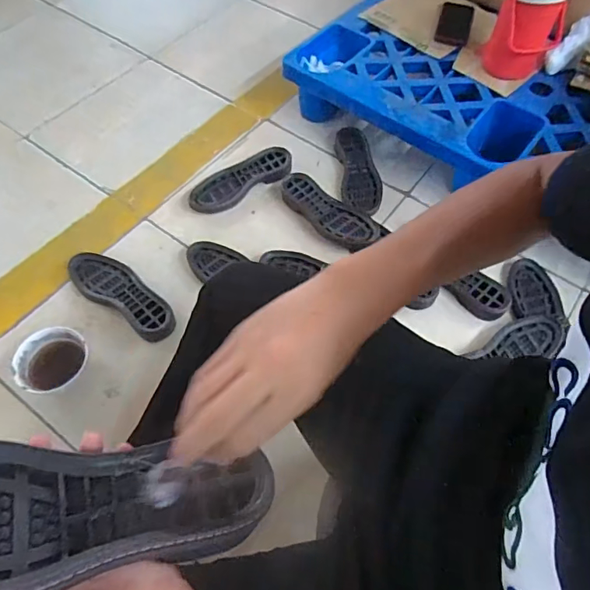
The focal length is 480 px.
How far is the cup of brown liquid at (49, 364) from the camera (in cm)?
79.6
